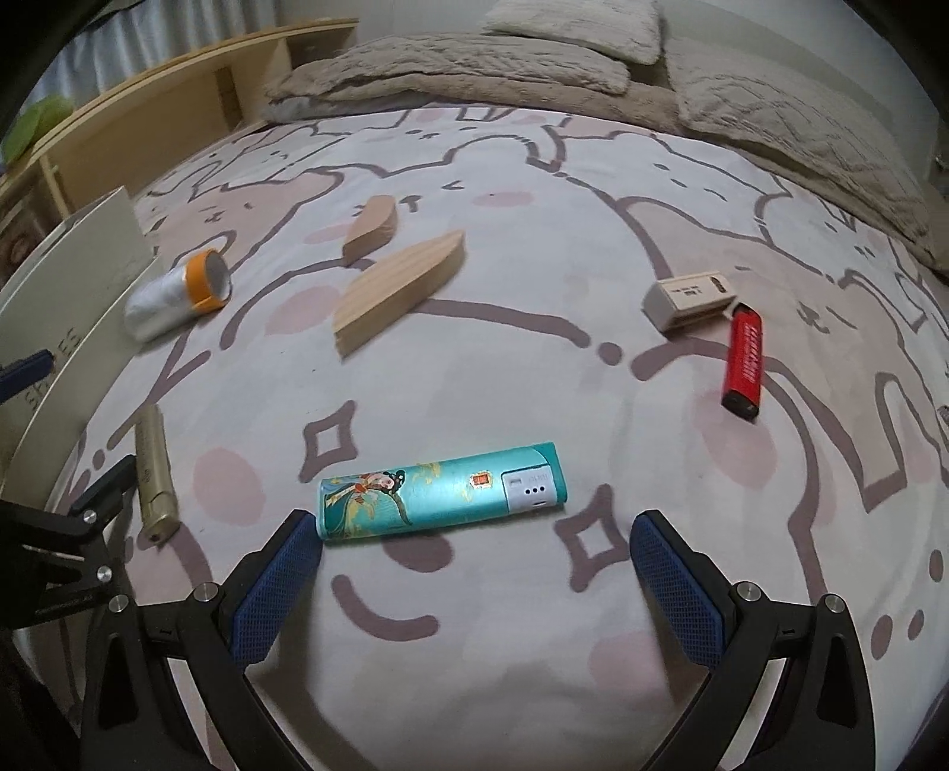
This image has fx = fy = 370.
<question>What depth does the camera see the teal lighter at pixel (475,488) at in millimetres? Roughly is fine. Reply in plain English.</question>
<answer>Somewhere near 109 mm.</answer>
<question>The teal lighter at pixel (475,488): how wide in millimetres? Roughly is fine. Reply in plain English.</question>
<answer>My estimate is 20 mm.</answer>
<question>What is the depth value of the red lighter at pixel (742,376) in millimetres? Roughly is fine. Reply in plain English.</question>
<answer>Around 130 mm.</answer>
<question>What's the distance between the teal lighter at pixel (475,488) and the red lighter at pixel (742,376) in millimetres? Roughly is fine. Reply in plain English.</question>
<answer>Approximately 125 mm.</answer>
